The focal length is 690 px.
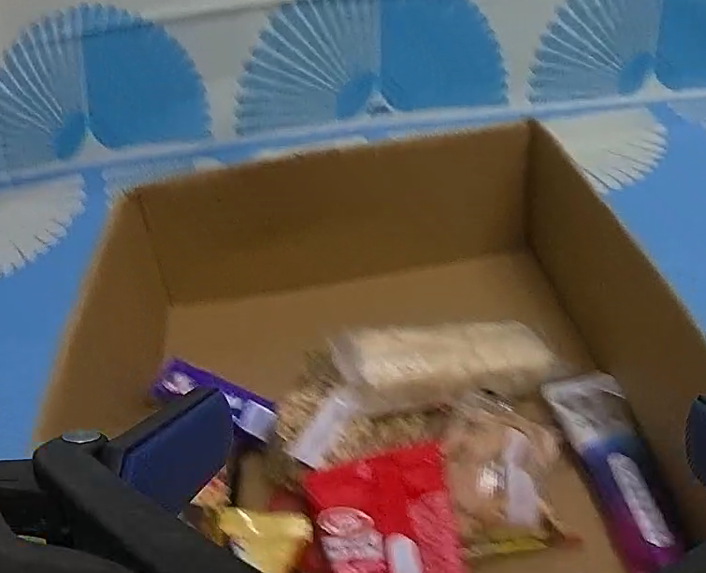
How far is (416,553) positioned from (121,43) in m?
0.570

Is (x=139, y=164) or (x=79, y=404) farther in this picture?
(x=139, y=164)

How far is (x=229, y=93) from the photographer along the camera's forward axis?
2.217 feet

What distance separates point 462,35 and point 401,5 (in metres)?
0.069

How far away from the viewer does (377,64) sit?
67.4cm

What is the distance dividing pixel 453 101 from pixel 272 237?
12.34 inches

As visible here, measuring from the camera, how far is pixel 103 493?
0.083m

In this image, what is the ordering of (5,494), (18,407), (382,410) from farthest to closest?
(18,407) → (382,410) → (5,494)

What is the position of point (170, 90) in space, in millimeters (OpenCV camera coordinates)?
(-187, -192, 670)

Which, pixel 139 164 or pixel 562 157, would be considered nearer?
pixel 562 157

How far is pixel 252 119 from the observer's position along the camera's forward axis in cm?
68.8

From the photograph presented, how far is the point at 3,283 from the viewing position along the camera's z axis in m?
0.615

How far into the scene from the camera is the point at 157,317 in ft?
1.539

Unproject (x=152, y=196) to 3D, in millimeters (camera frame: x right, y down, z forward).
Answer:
(-132, -57, 447)

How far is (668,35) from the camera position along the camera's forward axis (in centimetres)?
66.7

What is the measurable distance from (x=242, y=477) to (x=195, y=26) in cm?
45.8

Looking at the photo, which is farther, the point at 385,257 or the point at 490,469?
the point at 385,257

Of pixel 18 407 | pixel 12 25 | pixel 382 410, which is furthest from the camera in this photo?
pixel 12 25

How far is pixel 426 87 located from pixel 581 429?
44.3 cm

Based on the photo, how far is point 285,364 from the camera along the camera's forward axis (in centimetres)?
44.4

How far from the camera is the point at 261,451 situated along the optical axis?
38.1 centimetres

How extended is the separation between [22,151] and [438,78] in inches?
17.62

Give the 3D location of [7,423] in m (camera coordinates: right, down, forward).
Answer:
(-0.257, 0.103, 0.468)
